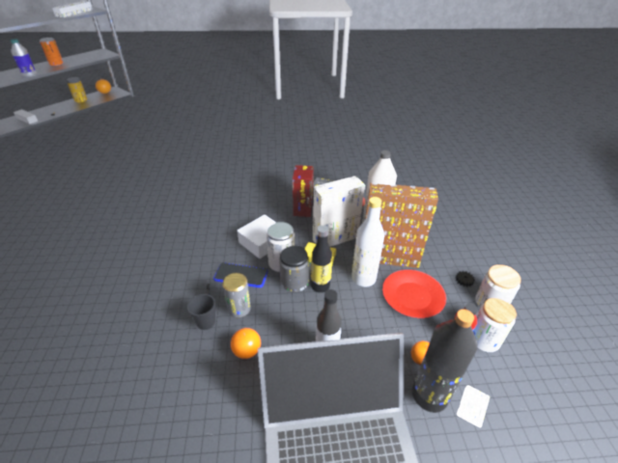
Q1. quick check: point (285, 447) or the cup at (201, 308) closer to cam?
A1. point (285, 447)

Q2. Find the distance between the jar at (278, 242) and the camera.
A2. 1158 millimeters

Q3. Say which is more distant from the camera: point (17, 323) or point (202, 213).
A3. point (202, 213)

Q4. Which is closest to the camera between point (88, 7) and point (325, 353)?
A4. point (325, 353)

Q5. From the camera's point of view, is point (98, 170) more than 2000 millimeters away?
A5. no

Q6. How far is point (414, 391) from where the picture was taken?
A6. 922 millimeters

